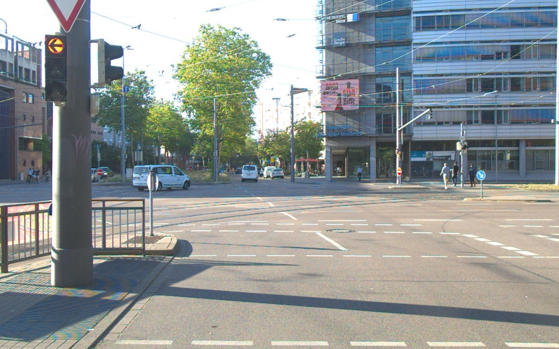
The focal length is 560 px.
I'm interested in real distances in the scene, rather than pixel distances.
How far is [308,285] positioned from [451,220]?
10666 mm

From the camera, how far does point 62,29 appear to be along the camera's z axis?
685cm

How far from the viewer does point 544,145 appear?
60.6 metres

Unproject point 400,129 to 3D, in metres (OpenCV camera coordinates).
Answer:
(12.59, -4.46, 58.33)

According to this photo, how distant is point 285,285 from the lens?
771 centimetres

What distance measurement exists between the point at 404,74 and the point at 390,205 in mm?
41915

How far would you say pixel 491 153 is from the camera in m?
60.8

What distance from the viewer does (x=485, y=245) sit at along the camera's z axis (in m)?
11.8

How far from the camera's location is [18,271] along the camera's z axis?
8502 millimetres

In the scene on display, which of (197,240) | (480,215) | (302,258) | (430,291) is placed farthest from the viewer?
(480,215)

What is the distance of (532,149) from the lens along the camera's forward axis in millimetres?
60903

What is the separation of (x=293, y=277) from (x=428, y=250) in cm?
384

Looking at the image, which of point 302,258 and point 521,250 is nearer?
point 302,258

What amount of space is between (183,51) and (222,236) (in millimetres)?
65526

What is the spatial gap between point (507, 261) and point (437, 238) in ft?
10.8

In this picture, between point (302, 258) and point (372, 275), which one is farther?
point (302, 258)

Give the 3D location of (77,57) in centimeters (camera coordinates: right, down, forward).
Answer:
(-264, -145, 726)

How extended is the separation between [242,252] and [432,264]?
11.2 ft

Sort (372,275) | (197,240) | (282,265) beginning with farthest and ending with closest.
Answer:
(197,240)
(282,265)
(372,275)

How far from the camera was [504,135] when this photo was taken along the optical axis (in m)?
59.6

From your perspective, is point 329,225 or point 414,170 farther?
point 414,170

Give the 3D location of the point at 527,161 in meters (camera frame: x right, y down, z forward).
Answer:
(26.83, -1.35, 60.86)

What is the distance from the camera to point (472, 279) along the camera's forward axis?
8.09m
